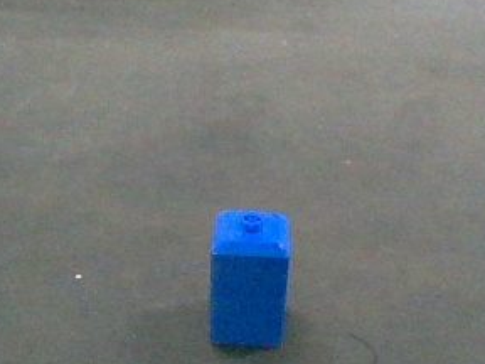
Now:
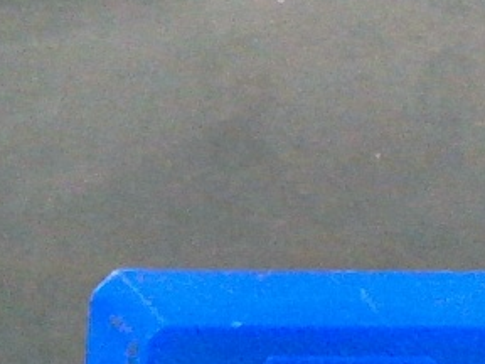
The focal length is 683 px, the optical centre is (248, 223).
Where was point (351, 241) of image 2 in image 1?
[313, 217]
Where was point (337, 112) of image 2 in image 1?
[318, 128]
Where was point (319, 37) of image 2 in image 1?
[312, 74]
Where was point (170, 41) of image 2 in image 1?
[181, 58]
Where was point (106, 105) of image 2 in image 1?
[116, 96]
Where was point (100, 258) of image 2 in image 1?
[93, 200]
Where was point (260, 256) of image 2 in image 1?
hidden
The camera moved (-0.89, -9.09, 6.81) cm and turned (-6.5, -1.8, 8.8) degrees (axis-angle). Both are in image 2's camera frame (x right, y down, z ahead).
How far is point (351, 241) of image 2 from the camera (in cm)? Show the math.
Match in image 1: (313, 217)
Lens distortion: small
Without the rotation = (313, 217) rotated by (6.5, 1.8, -8.8) degrees = (328, 128)
Disparity in y = 128 - 241 = -113 px
Pixels from centre = 128 - 223 = -95 px
Depth = (focal length × move down - pixels from centre × move ahead) / disparity = (683 × (-9.09) - (-95) × 6.81) / (-113) = (-6208.47 - (-646.95)) / (-113) = -5561.52 / (-113) = 49.2 cm
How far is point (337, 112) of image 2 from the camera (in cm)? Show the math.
Match in image 1: (318, 128)
Lens distortion: small
Without the rotation = (318, 128) rotated by (6.5, 1.8, -8.8) degrees = (320, 36)
Disparity in y = 36 - 112 = -76 px
Pixels from centre = 36 - 223 = -187 px
Depth = (focal length × move down - pixels from centre × move ahead) / disparity = (683 × (-9.09) - (-187) × 6.81) / (-76) = (-6208.47 - (-1273.47)) / (-76) = -4935 / (-76) = 64.9 cm
